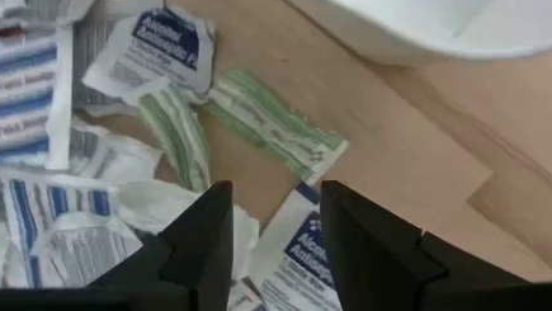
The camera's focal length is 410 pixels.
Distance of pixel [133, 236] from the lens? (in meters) about 0.14 meters
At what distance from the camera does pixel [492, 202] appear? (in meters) about 0.15 meters
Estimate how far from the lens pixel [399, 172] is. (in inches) about 6 inches
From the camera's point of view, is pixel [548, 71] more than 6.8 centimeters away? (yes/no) yes
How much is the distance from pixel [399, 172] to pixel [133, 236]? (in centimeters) about 10 centimeters
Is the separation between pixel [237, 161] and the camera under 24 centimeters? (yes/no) yes
